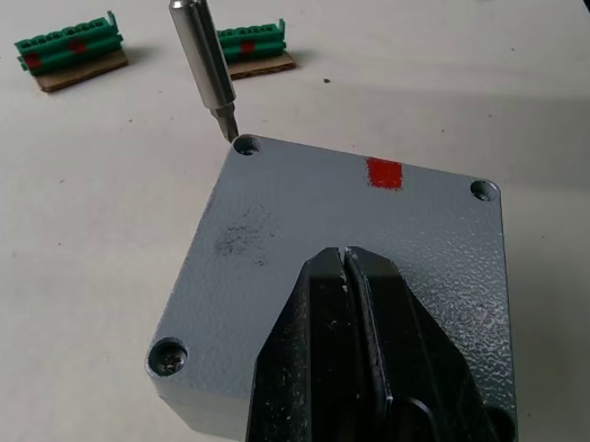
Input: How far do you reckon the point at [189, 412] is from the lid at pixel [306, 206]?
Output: Approximately 2.3 inches.
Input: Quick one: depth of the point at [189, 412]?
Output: Approximately 4.2 inches.
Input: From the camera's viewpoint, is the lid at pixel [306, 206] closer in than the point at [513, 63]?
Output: Yep.
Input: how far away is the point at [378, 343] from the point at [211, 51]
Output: Approximately 3.2 inches.
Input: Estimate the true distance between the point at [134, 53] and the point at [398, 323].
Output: Approximately 8.7 inches.
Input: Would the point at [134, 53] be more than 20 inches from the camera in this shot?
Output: Nope.
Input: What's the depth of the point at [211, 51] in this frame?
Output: Approximately 4.3 inches.
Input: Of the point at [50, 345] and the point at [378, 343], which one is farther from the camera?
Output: The point at [50, 345].
